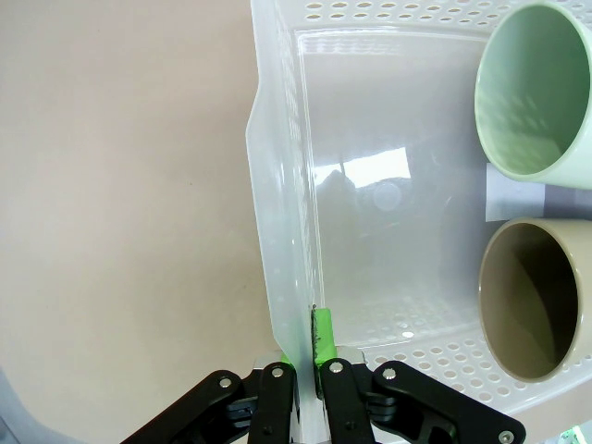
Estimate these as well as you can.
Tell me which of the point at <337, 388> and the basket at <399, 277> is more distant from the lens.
The basket at <399, 277>.

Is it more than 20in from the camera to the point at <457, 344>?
No.

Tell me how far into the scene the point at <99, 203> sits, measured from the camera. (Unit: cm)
Approximately 22.2cm.

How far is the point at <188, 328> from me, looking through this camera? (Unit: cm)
Approximately 24.1cm.

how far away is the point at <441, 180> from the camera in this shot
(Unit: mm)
Approximately 195mm.

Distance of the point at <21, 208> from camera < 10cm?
No.

